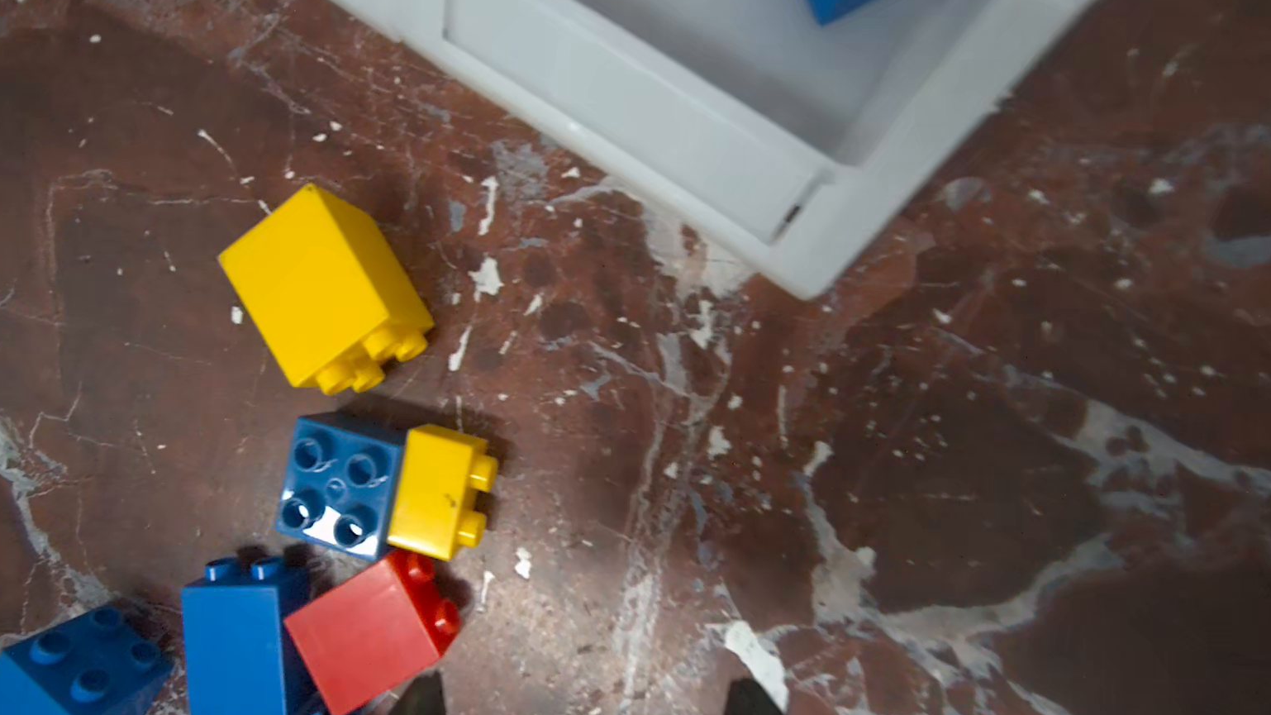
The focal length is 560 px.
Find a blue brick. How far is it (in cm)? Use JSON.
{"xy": [346, 454], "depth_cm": 15.7}
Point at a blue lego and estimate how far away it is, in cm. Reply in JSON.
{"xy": [60, 702], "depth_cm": 15.6}
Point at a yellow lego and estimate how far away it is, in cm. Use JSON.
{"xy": [330, 299], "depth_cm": 14.3}
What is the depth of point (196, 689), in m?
0.17
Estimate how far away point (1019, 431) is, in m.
0.15
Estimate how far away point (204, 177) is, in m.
0.18
